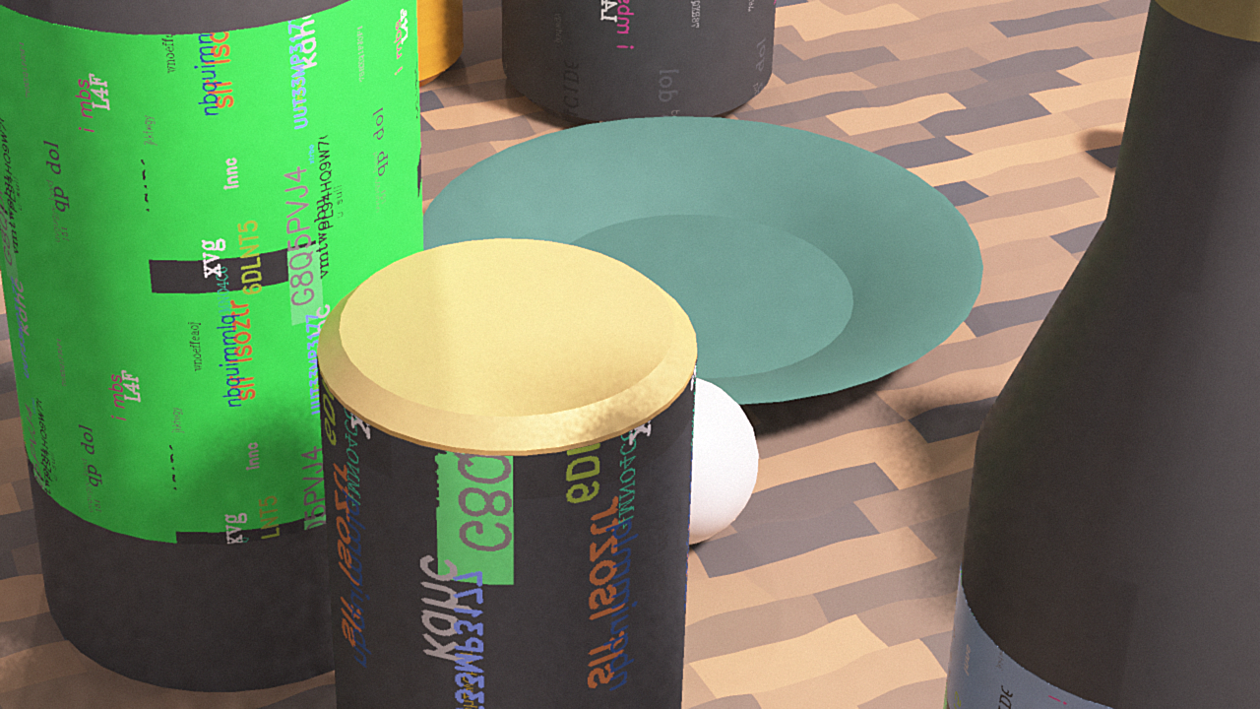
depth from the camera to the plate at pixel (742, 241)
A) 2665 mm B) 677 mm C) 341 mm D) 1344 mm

B)

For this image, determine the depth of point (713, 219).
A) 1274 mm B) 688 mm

B)

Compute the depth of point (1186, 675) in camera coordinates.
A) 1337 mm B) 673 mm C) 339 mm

C)

